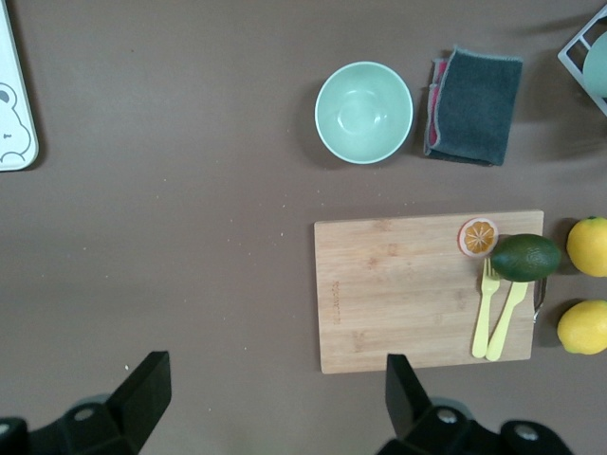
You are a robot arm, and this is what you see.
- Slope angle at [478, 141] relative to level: 13 degrees
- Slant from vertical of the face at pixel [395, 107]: 34 degrees
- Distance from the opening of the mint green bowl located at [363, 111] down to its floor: 4.1 cm
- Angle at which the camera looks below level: 78 degrees
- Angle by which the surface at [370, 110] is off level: 14 degrees
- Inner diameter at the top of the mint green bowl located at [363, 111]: 10.9 cm
